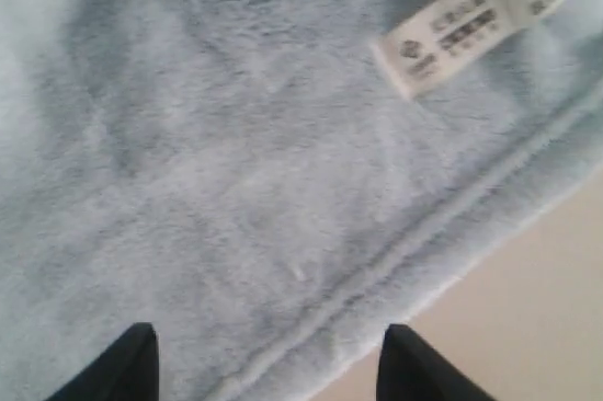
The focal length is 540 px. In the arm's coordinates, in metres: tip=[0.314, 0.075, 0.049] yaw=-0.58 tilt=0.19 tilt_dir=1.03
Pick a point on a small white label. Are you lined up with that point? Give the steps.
Small white label: pixel (462, 30)
Where the gripper would land: (270, 291)
Error right in the picture ≈ 0.055 m
Error up in the picture ≈ 0.082 m
Picture right, in the arm's axes = (cos(yaw), sin(yaw)) = (cos(-0.58), sin(-0.58)) = (0.836, -0.548)
Picture up, in the arm's axes = (-sin(yaw), cos(yaw)) = (0.548, 0.836)
Move = error right * picture right + error up * picture up = 0.055 * (0.836, -0.548) + 0.082 * (0.548, 0.836) = (0.091, 0.038) m
New position = tip + move = (0.314, 0.075) + (0.091, 0.038) = (0.405, 0.113) m
Length of the move = sqrt(0.091^2 + 0.038^2) = 0.099 m
Lined up (within 0.02 m)? 0.099 >= 0.02, so no
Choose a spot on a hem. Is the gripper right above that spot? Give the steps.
Hem: pixel (398, 252)
Where the gripper would land: (270, 291)
Error right in the picture ≈ 0.041 m
Error up in the picture ≈ 0.014 m
Picture right, in the arm's axes = (cos(yaw), sin(yaw)) = (cos(-0.58), sin(-0.58)) = (0.836, -0.548)
Picture up, in the arm's axes = (-sin(yaw), cos(yaw)) = (0.548, 0.836)
Move = error right * picture right + error up * picture up = 0.041 * (0.836, -0.548) + 0.014 * (0.548, 0.836) = (0.042, -0.011) m
New position = tip + move = (0.314, 0.075) + (0.042, -0.011) = (0.356, 0.064) m
Length of the move = sqrt(0.042^2 + (-0.011)^2) = 0.043 m
Lined up (within 0.02 m)? 0.043 >= 0.02, so no
